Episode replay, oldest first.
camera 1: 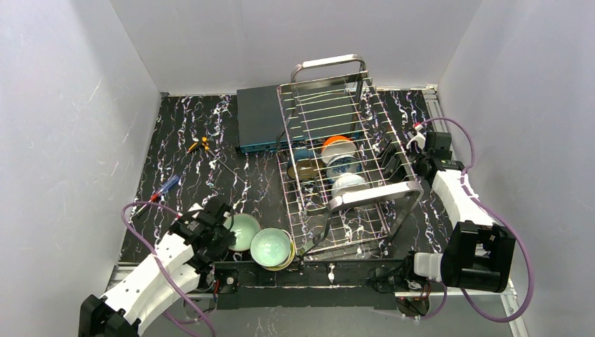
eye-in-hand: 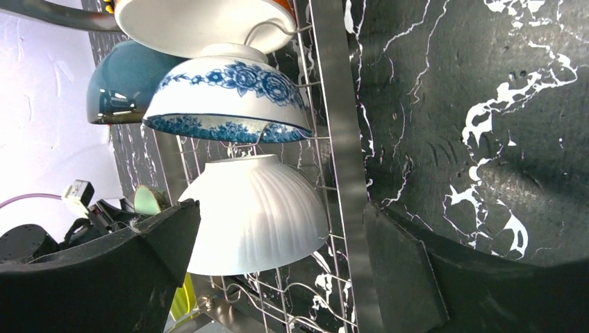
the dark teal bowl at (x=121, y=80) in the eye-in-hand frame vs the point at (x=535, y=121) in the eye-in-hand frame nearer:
point at (x=535, y=121) in the eye-in-hand frame
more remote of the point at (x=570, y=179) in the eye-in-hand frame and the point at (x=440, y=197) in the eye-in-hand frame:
point at (x=440, y=197) in the eye-in-hand frame
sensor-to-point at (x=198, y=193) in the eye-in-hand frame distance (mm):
200
